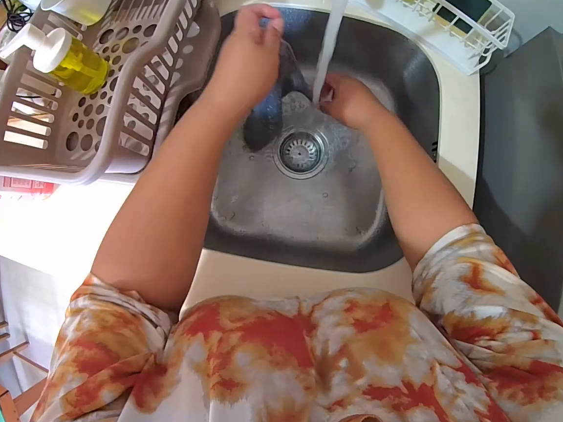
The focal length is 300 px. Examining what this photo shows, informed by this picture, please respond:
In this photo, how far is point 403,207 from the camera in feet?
1.111

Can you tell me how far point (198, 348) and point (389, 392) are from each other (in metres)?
0.131

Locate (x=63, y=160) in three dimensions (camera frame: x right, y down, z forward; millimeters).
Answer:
(-325, -83, 358)

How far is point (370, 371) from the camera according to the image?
0.180 metres

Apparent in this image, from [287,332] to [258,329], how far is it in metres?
0.024

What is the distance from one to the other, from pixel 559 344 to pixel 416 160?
0.885 ft

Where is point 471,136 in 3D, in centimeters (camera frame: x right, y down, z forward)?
(28.1, -11.9, 37.5)

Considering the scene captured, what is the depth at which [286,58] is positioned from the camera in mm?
303

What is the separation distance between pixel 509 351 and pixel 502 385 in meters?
0.029

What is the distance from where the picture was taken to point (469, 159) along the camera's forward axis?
14.70 inches

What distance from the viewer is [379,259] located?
1.645 ft

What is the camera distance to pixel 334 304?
24.7 centimetres

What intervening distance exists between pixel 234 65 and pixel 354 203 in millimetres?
409

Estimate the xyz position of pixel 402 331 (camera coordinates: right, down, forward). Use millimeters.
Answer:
(90, 89, 198)

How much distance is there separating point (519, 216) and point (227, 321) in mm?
407

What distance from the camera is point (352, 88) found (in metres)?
0.411

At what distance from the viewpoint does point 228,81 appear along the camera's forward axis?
251 millimetres

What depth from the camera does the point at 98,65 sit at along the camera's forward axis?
341 millimetres
